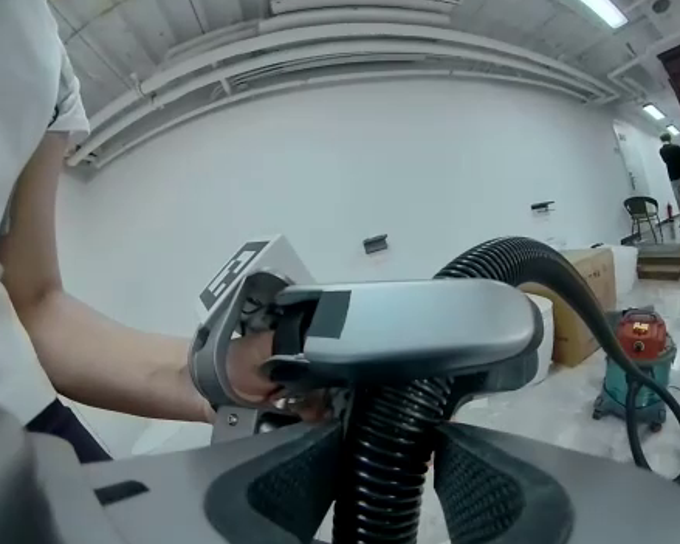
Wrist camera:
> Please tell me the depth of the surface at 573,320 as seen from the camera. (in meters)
0.905 meters.
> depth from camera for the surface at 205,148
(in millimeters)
1676 millimeters.
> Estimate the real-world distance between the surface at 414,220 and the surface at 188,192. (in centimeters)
172.3 centimeters.
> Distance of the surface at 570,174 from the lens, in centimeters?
186.6 centimeters.
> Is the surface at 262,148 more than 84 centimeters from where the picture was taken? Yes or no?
Yes.
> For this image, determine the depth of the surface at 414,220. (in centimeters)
173.9 centimeters.
